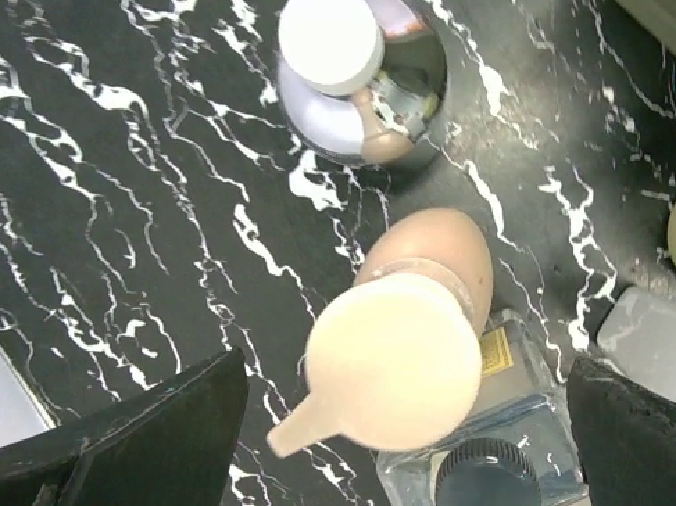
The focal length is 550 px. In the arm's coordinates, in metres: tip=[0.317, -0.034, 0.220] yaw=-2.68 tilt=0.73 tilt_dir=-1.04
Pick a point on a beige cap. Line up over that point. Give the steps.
Beige cap: pixel (394, 361)
Going straight down, the gripper lands at: (403, 365)
Error right in the picture ≈ -0.002 m
Error up in the picture ≈ 0.002 m
Picture right, in the arm's axes = (cos(yaw), sin(yaw)) = (cos(-2.68), sin(-2.68)) = (-0.895, -0.445)
Picture up, in the arm's axes = (-sin(yaw), cos(yaw)) = (0.445, -0.895)
Move = error right × picture right + error up × picture up = -0.002 × (-0.895, -0.445) + 0.002 × (0.445, -0.895) = (0.003, -0.001) m
Goal = tip + move = (0.317, -0.034) + (0.003, -0.001) = (0.320, -0.035) m
Length of the move = √(0.003² + (-0.001)²) = 0.003 m
Lined up to begin with (within 0.02 m)? 0.003 < 0.02, so yes
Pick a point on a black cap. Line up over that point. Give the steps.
Black cap: pixel (486, 480)
Going straight down, the gripper lands at: (403, 365)
Error right in the picture ≈ 0.025 m
Error up in the picture ≈ -0.044 m
Picture right, in the arm's axes = (cos(yaw), sin(yaw)) = (cos(-2.68), sin(-2.68)) = (-0.895, -0.445)
Picture up, in the arm's axes = (-sin(yaw), cos(yaw)) = (0.445, -0.895)
Move = error right × picture right + error up × picture up = 0.025 × (-0.895, -0.445) + (-0.044) × (0.445, -0.895) = (-0.042, 0.028) m
Goal = tip + move = (0.317, -0.034) + (-0.042, 0.028) = (0.275, -0.006) m
Length of the move = √((-0.042)² + 0.028²) = 0.050 m
Lined up to begin with (within 0.02 m)? 0.050 ≥ 0.02, so no
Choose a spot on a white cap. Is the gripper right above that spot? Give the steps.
White cap: pixel (329, 32)
Going straight down, the gripper lands at: (403, 365)
Error right in the picture ≈ -0.027 m
Error up in the picture ≈ 0.098 m
Picture right, in the arm's axes = (cos(yaw), sin(yaw)) = (cos(-2.68), sin(-2.68)) = (-0.895, -0.445)
Picture up, in the arm's axes = (-sin(yaw), cos(yaw)) = (0.445, -0.895)
Move = error right × picture right + error up × picture up = -0.027 × (-0.895, -0.445) + 0.098 × (0.445, -0.895) = (0.068, -0.076) m
Goal = tip + move = (0.317, -0.034) + (0.068, -0.076) = (0.385, -0.110) m
Length of the move = √(0.068² + (-0.076)²) = 0.102 m
Lined up (within 0.02 m)? 0.102 ≥ 0.02, so no
